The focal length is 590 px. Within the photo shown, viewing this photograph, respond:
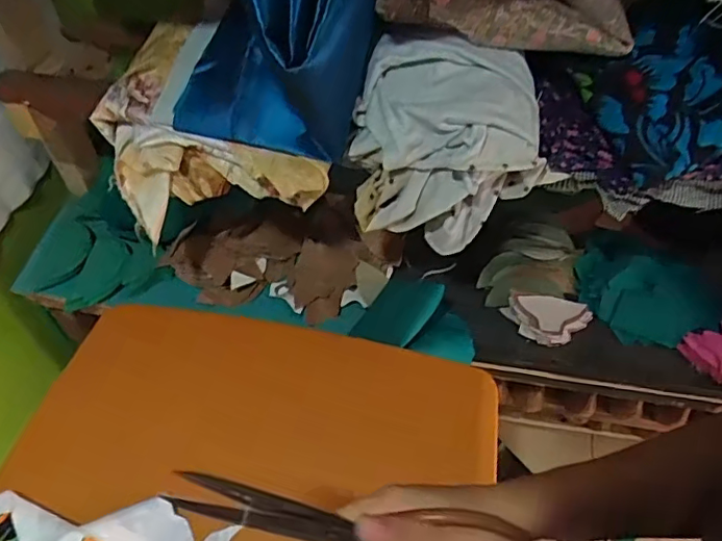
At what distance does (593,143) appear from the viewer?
0.59 meters

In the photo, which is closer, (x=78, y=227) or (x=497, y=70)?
(x=497, y=70)

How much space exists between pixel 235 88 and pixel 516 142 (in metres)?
0.28

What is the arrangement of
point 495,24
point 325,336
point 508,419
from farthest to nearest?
1. point 508,419
2. point 325,336
3. point 495,24

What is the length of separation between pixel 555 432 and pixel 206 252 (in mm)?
798

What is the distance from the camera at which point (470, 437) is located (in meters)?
0.63

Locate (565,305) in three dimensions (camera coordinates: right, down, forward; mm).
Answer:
(267, 46, 762)

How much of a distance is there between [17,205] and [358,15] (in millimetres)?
630

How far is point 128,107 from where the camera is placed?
1.985ft

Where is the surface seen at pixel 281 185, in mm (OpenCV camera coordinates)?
(-80, -86, 604)

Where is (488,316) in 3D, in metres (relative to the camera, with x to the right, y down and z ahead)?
(0.173, 0.064, 0.795)

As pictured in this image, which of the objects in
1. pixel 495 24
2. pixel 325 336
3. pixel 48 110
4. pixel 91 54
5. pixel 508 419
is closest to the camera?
pixel 495 24

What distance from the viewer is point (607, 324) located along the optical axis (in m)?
0.78

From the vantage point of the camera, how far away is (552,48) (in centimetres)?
59.3

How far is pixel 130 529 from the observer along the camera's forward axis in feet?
1.68

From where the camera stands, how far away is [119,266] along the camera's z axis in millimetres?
838

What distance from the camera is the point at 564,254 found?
807 mm

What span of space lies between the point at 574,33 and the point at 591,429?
2.575 feet

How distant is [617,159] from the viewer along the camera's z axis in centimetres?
57.5

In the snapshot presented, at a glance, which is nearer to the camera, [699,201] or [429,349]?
[699,201]

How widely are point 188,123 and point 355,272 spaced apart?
0.31 m

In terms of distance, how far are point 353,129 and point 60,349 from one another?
2.078 feet

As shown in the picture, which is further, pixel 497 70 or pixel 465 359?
pixel 465 359
